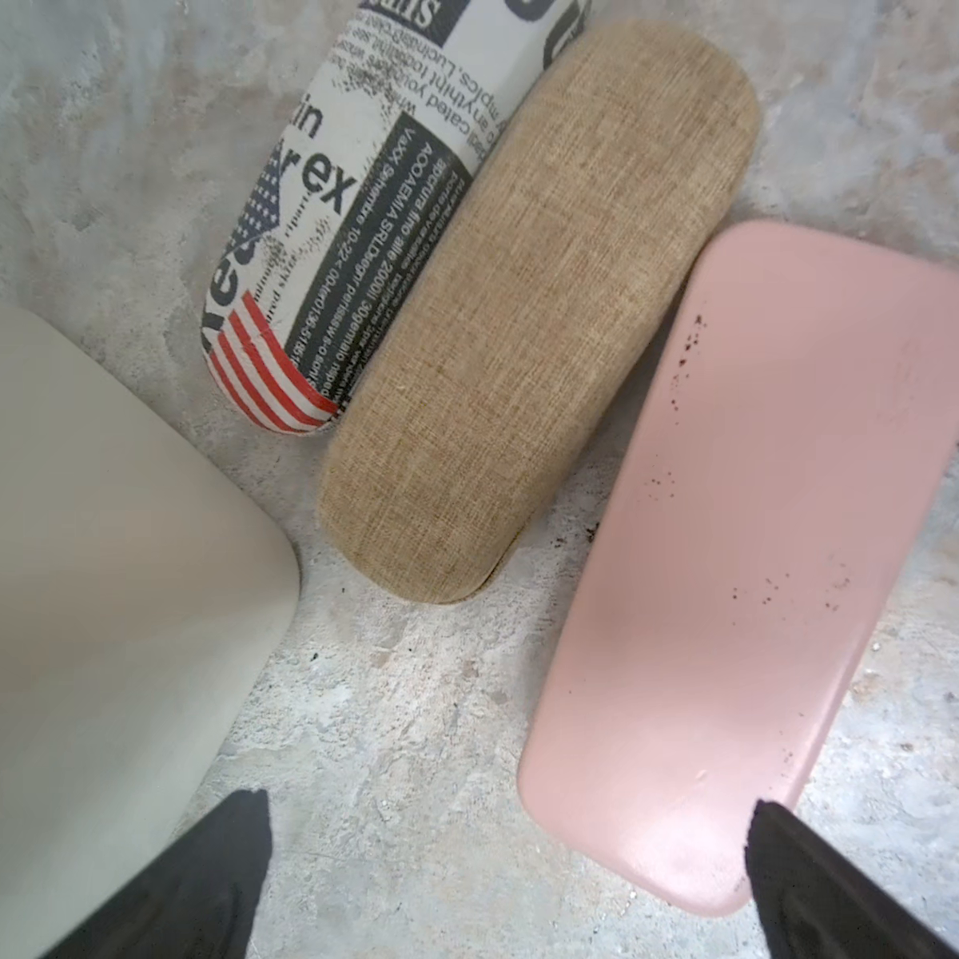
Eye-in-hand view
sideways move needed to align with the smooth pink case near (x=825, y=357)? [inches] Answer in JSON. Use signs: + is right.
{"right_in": 3}
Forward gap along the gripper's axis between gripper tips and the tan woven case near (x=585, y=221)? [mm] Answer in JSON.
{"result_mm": 75}
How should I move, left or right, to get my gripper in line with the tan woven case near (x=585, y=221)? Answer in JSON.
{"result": "right"}
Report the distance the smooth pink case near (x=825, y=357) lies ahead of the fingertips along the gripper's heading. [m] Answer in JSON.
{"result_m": 0.06}
